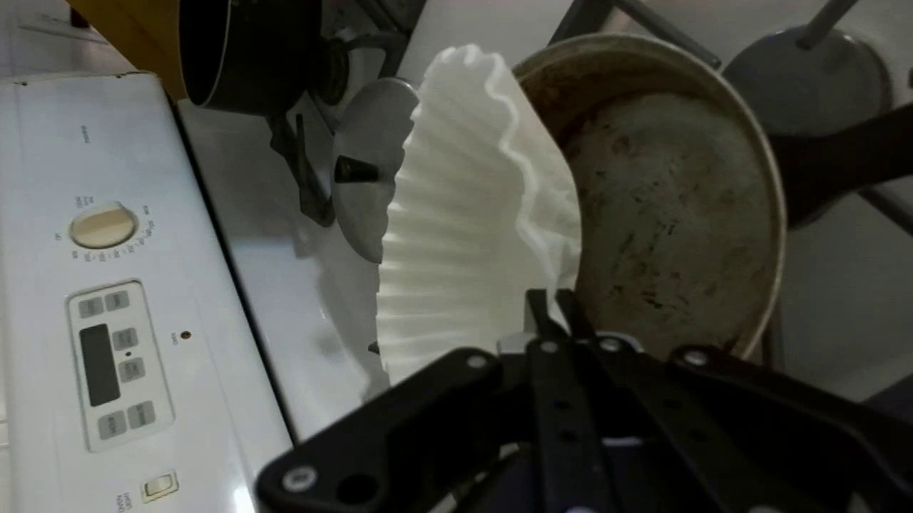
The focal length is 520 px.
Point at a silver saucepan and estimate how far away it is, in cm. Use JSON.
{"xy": [685, 214], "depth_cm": 23.9}
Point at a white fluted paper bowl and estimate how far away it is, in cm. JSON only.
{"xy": [456, 235], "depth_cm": 21.9}
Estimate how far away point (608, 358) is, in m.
0.12
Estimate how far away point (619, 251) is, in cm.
26.5
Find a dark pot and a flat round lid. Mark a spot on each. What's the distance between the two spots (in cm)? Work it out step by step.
Dark pot: pixel (257, 57), depth: about 46.3 cm
Flat round lid: pixel (375, 149), depth: about 44.4 cm
Difference across the image: about 13.7 cm
Depth difference = 46.3 - 44.4 = 1.9 cm
Total distance = sqrt(difference across the image^2 + depth difference^2) = sqrt(13.7^2 + 1.9^2) = 13.8 cm
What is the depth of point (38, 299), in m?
0.42
